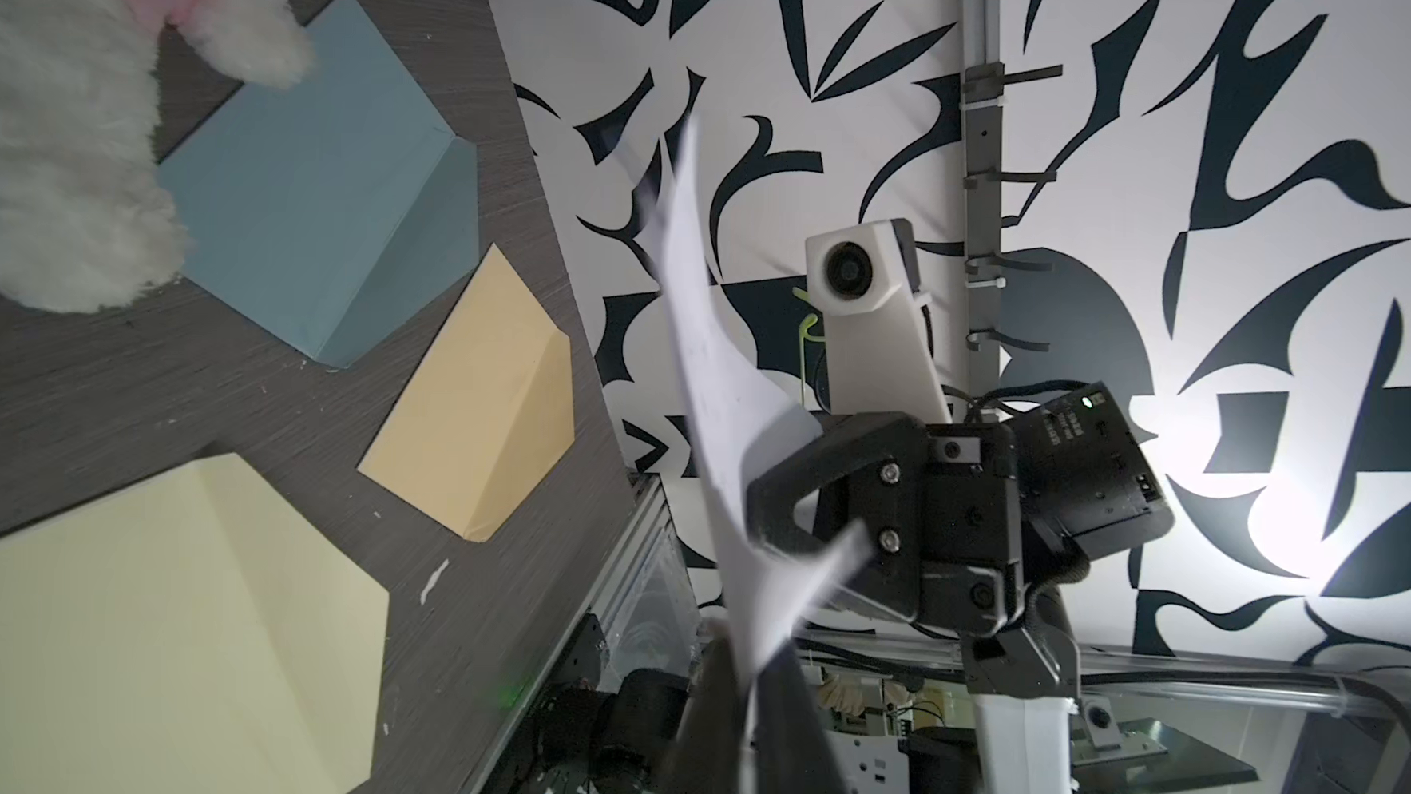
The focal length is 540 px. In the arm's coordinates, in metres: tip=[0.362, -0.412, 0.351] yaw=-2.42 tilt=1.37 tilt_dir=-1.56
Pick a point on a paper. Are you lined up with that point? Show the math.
Paper: pixel (172, 625)
Where the gripper would land, going straight down: left of the picture
Gap right in the picture ≈ 0.093 m
Gap up in the picture ≈ -0.003 m
Picture right, in the arm's axes = (cos(yaw), sin(yaw)) = (cos(-2.42), sin(-2.42)) = (-0.751, -0.661)
Picture up, in the arm's axes = (-sin(yaw), cos(yaw)) = (0.661, -0.751)
Move = gap right × picture right + gap up × picture up = 0.093 × (-0.751, -0.661) + (-0.003) × (0.661, -0.751) = (-0.072, -0.059) m
Goal = tip + move = (0.362, -0.412) + (-0.072, -0.059) = (0.290, -0.471) m
Distance to move = √((-0.072)² + (-0.059)²) = 0.093 m
Lined up (within 0.02 m)? 0.093 ≥ 0.02, so no
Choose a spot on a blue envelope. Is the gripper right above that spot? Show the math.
Blue envelope: pixel (321, 182)
Where the gripper would land, going straight down: left of the picture
Gap right in the picture ≈ 0.088 m
Gap up in the picture ≈ 0.242 m
Picture right, in the arm's axes = (cos(yaw), sin(yaw)) = (cos(-2.42), sin(-2.42)) = (-0.751, -0.661)
Picture up, in the arm's axes = (-sin(yaw), cos(yaw)) = (0.661, -0.751)
Move = gap right × picture right + gap up × picture up = 0.088 × (-0.751, -0.661) + 0.242 × (0.661, -0.751) = (0.094, -0.240) m
Goal = tip + move = (0.362, -0.412) + (0.094, -0.240) = (0.456, -0.652) m
Distance to move = √(0.094² + (-0.240)²) = 0.258 m
Lined up (within 0.02 m)? 0.258 ≥ 0.02, so no
